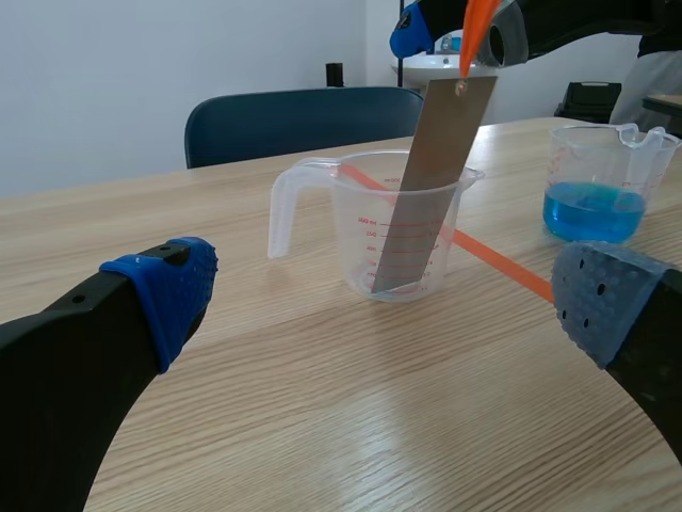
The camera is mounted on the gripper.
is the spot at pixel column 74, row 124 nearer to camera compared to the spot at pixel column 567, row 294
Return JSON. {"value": false}
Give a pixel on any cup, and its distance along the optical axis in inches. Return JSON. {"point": [410, 228], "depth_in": 10}
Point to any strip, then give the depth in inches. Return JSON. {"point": [432, 181], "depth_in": 9}
